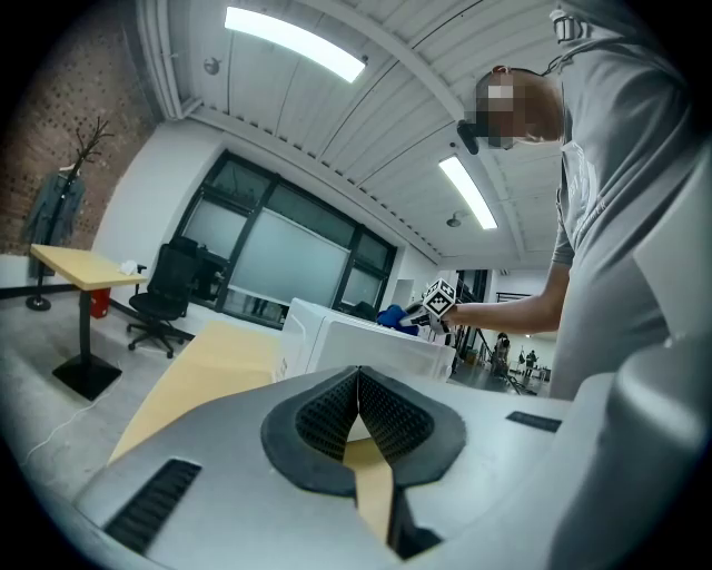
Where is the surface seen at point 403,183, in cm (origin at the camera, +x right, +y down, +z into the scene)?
(65.2, -148.4, 220.5)

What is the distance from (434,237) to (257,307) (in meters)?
3.582

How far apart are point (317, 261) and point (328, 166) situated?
1.556 metres

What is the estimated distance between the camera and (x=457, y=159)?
1.200m

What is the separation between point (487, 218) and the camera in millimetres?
1734

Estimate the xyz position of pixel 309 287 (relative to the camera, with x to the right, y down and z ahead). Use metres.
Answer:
(-0.823, 0.058, 2.765)

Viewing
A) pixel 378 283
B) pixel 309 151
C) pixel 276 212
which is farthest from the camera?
pixel 378 283

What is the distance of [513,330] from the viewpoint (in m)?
0.325

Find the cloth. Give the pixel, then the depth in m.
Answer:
(398, 317), 0.538 m

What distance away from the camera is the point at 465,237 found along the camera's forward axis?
290.8 cm

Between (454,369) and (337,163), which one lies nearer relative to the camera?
(337,163)

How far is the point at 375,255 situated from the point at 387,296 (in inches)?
36.11

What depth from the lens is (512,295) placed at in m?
5.960

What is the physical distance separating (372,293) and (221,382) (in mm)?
3165

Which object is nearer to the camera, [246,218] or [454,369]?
[246,218]

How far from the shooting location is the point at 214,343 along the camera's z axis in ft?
1.668

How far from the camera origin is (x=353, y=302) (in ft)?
10.507

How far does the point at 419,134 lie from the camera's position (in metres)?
1.391

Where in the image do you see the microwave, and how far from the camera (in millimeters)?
(356, 341), 270 millimeters
